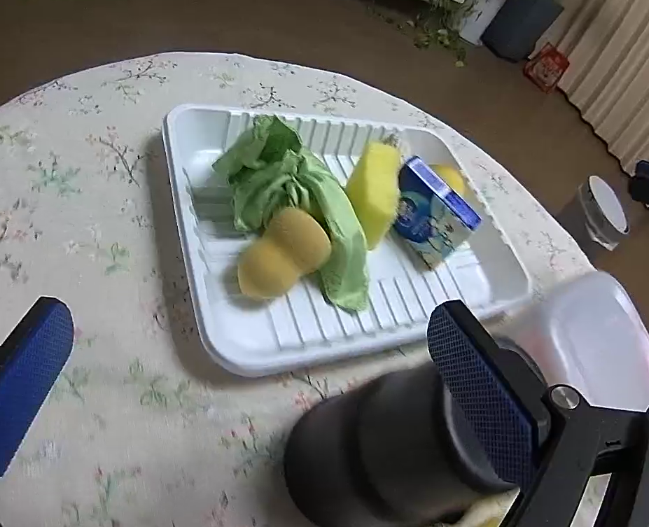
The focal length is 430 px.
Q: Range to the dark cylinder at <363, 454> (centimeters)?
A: Approximately 16.6 cm
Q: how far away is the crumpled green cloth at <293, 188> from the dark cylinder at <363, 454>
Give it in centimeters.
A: Approximately 15.9 cm
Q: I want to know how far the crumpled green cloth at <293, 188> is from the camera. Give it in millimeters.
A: Approximately 258 mm
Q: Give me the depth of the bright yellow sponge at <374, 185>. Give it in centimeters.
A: Approximately 29.0 cm
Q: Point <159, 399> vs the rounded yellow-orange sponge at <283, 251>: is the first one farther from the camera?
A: Nope
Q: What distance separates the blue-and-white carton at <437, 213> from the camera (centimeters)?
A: Approximately 31.4 cm
